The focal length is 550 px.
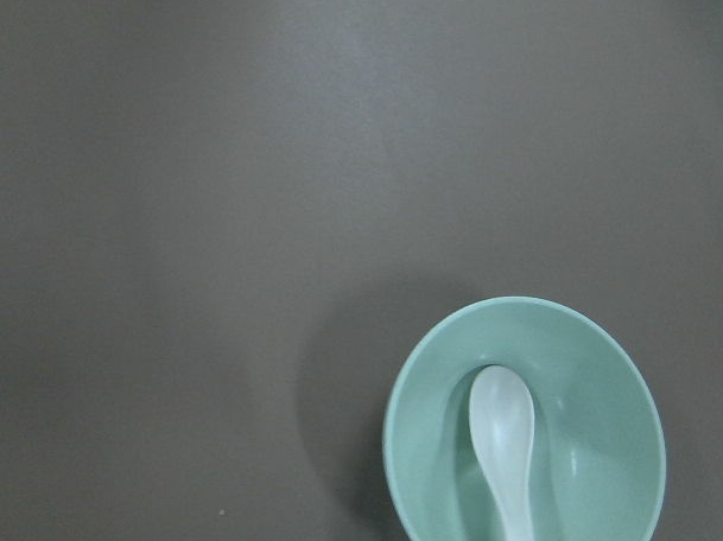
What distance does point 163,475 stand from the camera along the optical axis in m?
0.26

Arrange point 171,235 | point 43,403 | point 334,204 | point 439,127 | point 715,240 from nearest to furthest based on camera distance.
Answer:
point 43,403, point 171,235, point 334,204, point 439,127, point 715,240

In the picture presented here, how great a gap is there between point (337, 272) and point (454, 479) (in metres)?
0.12

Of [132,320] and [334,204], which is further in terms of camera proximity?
[334,204]

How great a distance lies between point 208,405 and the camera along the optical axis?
26.9cm

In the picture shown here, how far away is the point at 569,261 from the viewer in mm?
331

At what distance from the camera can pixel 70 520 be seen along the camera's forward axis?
24.5cm

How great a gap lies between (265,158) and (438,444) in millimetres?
179

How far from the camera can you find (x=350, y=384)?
0.938ft

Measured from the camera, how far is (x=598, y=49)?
0.38 m

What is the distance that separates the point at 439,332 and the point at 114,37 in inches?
9.50

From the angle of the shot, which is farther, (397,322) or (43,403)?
(397,322)

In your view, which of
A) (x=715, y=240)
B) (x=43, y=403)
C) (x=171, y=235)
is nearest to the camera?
(x=43, y=403)

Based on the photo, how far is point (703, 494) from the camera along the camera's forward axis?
1.024 feet

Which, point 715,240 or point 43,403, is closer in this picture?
point 43,403

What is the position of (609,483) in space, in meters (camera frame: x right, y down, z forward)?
(0.121, 0.104, 0.267)

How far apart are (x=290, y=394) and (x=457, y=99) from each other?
205 mm

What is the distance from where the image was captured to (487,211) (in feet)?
1.08

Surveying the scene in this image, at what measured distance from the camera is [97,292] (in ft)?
0.89

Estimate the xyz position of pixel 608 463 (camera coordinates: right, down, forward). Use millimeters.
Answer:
(122, 95, 271)

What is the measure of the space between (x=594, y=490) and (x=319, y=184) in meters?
0.21

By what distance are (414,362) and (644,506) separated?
125 millimetres

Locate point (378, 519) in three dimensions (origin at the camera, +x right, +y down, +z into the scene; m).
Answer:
(0.008, 0.123, 0.272)
